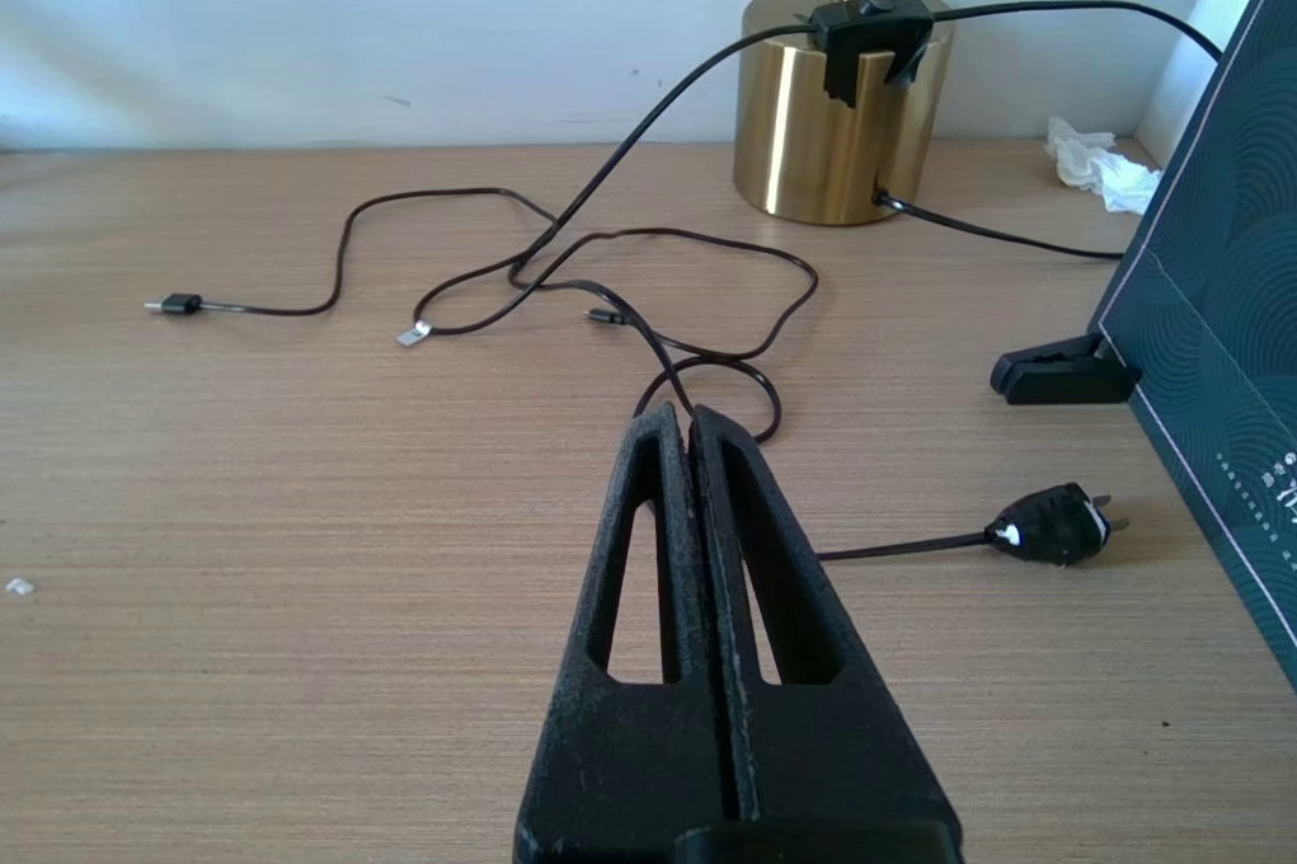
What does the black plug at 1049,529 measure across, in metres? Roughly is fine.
about 0.03 meters

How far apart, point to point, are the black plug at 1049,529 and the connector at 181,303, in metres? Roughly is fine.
about 0.46 meters

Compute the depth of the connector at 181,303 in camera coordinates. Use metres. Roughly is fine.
about 0.47 meters

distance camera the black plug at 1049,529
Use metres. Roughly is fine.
about 0.34 meters

